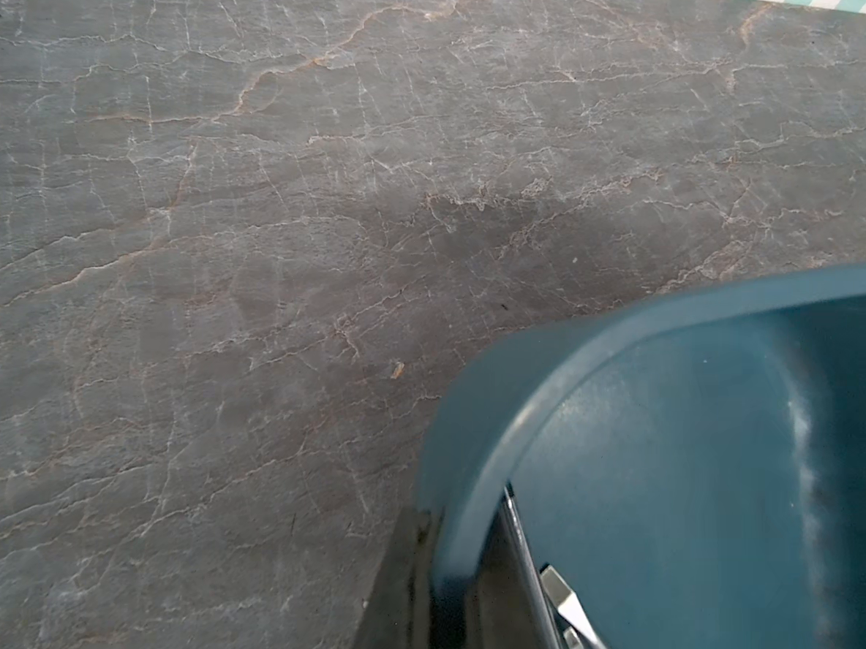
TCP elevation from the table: 12.8 cm
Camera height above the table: 23.5 cm
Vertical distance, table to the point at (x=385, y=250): 0.0 cm
